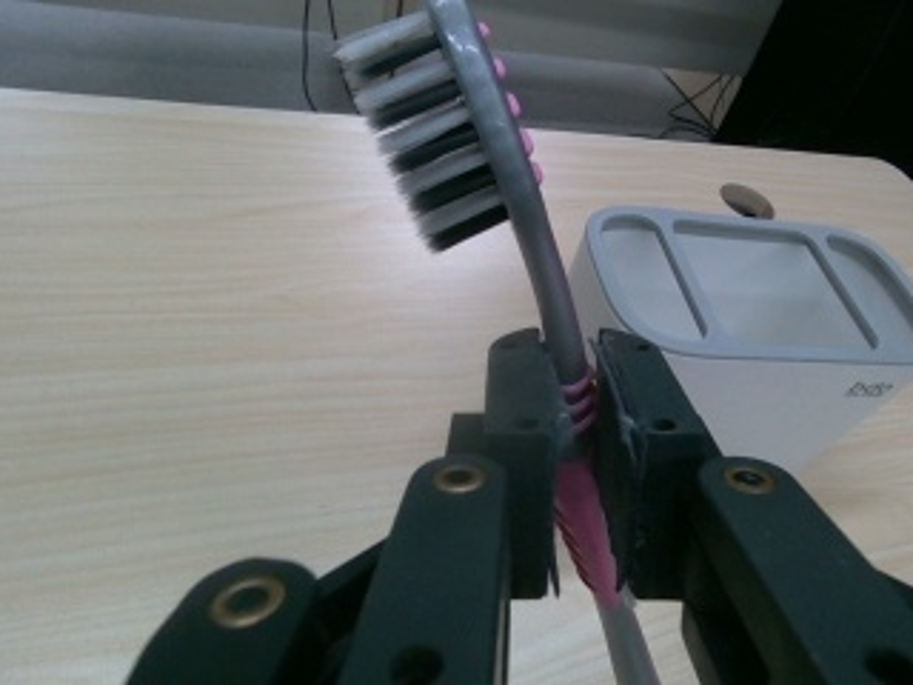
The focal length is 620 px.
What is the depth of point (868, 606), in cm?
5.3
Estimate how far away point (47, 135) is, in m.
0.351
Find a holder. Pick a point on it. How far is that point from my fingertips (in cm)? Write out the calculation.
Where the fingertips would meet: at (563, 383), depth ≈ 11.4 cm
Holder: at (763, 306), depth ≈ 30.9 cm
Forward = object depth - fingertip depth = 30.9 - 11.4 = 19.5 cm
Right of the fingertips ≈ 11.7 cm
Down from the fingertips ≈ -2.6 cm
Total distance = sqrt(forward^2 + right^2 + down^2) = sqrt(19.5^2 + 11.7^2 + (-2.6)^2) = 22.9 cm
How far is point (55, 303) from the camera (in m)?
0.283
